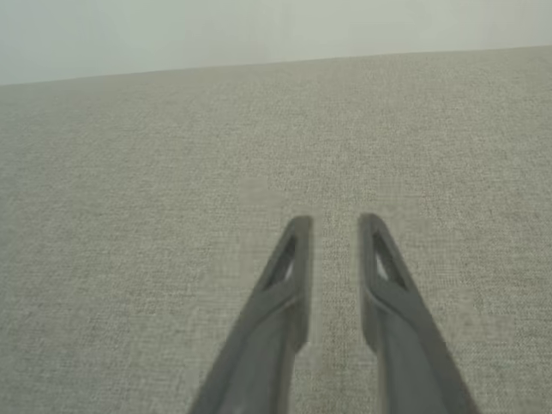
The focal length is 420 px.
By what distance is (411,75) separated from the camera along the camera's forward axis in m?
0.344

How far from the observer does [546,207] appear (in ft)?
0.628

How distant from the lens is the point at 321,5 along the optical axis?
0.564m

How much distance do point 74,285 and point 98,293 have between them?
0.048ft

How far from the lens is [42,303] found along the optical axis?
0.210 meters

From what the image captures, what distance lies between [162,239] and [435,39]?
491 mm

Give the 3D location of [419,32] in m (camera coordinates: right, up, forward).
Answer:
(0.194, 0.239, 0.552)

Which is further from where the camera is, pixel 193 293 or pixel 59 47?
pixel 59 47

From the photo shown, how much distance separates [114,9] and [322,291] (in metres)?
0.596

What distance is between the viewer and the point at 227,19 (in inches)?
23.75

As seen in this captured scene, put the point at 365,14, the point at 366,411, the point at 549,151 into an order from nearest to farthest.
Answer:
the point at 366,411
the point at 549,151
the point at 365,14

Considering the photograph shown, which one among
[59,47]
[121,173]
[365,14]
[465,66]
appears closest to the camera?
[121,173]

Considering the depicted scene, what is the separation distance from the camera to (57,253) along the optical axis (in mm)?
234

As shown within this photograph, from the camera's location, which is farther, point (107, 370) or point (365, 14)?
point (365, 14)

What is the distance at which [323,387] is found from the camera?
15.3 centimetres

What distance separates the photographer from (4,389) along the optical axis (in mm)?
180

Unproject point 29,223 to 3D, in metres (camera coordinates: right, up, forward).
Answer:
(-0.135, -0.009, 0.257)

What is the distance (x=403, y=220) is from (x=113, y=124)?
0.242m

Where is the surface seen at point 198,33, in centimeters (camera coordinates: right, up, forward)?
(-10.6, 24.5, 62.4)

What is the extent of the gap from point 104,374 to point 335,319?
9.3 cm

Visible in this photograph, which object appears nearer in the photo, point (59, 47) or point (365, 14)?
point (365, 14)

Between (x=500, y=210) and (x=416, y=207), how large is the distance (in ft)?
0.138

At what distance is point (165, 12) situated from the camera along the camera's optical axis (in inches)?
24.30
